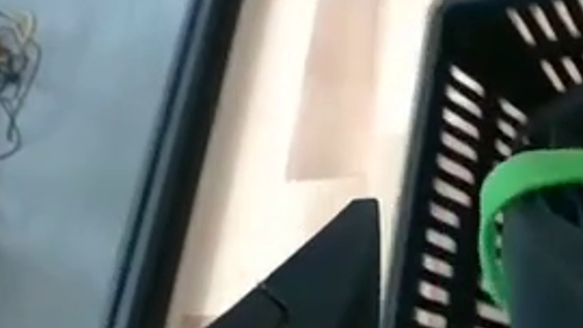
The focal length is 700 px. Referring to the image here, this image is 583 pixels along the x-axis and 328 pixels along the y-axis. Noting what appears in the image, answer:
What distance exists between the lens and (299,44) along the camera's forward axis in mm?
320

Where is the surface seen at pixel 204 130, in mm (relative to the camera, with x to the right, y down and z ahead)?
(-40, -16, 337)

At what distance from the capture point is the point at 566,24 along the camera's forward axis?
0.185m

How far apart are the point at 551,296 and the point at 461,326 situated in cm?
10.8

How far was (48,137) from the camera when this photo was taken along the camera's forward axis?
230.6cm

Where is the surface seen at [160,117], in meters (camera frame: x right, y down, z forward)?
(-0.061, -0.023, 0.342)

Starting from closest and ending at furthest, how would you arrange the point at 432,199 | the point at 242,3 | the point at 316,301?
1. the point at 316,301
2. the point at 432,199
3. the point at 242,3

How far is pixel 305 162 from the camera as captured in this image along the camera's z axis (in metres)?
0.289

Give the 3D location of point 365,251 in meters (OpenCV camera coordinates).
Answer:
(0.009, 0.011, 0.086)

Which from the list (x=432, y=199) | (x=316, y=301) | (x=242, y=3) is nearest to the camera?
(x=316, y=301)

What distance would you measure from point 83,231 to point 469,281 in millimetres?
1882

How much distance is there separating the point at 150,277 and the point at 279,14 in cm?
13.4

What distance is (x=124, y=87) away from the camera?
211.3 centimetres

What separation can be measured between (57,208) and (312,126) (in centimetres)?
192.8

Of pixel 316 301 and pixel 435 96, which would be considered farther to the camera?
pixel 435 96

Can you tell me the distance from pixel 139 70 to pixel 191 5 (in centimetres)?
179.1

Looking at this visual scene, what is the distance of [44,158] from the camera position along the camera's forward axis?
7.445 feet

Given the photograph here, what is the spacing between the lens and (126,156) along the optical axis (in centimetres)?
196.7

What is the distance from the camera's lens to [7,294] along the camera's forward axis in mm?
2110

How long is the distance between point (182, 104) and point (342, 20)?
3.40 inches

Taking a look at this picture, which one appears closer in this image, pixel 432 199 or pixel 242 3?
pixel 432 199

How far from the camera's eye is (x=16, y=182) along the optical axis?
2.328 metres
